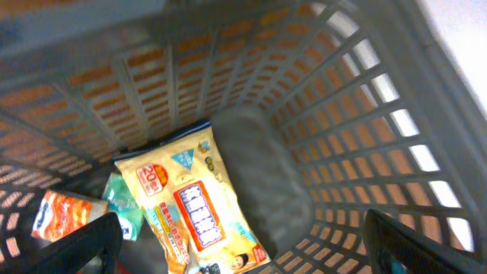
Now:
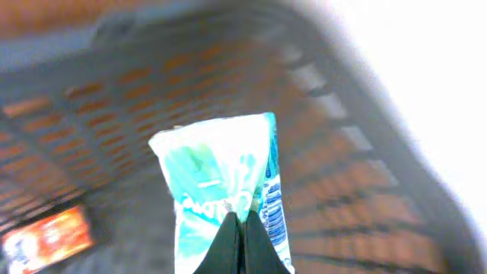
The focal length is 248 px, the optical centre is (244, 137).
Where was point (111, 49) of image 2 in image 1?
[180, 11]
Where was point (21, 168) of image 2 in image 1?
[72, 133]
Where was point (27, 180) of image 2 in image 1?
[75, 144]
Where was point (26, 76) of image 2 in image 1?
[91, 42]
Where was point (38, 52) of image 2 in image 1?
[105, 15]
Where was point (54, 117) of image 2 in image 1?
[110, 85]
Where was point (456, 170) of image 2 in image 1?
out of view
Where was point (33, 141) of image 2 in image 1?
[87, 108]
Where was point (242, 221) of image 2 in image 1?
on the gripper
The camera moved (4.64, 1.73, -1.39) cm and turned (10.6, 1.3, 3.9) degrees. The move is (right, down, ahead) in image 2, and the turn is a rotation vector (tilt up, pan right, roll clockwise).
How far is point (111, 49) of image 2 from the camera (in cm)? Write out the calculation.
Match in image 1: (180, 11)
Lens distortion: small
With the camera's turn undone = (180, 11) rotated by (-10.6, -1.3, -3.9) degrees = (172, 68)
Shift in x = 172 - 111 = 61 px
Pixels from centre = 172 - 244 = -72 px
Depth = (focal length * move right - pixels from centre * move ahead) / shift = (248 * 4.64 - (-72) * (-1.39)) / 61 = (1150.72 - 100.08) / 61 = 1050.64 / 61 = 17.2 cm
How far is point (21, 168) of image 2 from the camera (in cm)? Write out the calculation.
Match in image 1: (72, 133)
Lens distortion: small
With the camera's turn undone = (72, 133) rotated by (-10.6, -1.3, -3.9) degrees = (62, 192)
Shift in x = 62 - 21 = 41 px
Pixels from centre = 62 - 244 = -182 px
Depth = (focal length * move right - pixels from centre * move ahead) / shift = (248 * 4.64 - (-182) * (-1.39)) / 41 = (1150.72 - 252.98) / 41 = 897.74 / 41 = 21.9 cm
